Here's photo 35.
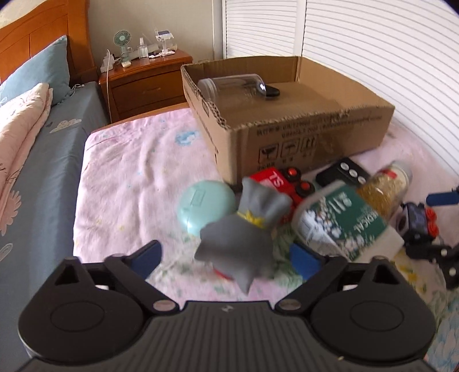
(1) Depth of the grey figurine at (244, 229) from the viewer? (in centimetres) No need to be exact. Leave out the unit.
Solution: 14
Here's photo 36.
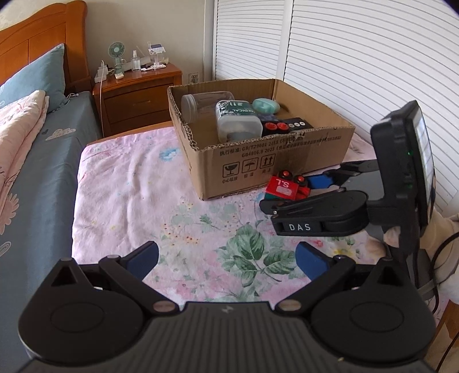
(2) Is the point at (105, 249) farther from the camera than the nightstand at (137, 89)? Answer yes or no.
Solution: No
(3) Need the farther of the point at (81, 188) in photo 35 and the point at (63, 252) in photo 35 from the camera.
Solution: point at (63, 252) in photo 35
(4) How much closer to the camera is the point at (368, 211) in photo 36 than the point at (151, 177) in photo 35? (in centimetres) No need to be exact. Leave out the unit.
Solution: 10
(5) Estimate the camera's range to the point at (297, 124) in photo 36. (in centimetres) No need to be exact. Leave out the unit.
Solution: 36
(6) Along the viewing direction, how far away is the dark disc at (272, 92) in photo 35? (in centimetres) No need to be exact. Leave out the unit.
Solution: 33
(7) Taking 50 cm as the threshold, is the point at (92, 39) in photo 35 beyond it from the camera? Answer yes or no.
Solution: Yes
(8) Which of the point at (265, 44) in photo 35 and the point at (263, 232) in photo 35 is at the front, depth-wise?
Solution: point at (263, 232) in photo 35
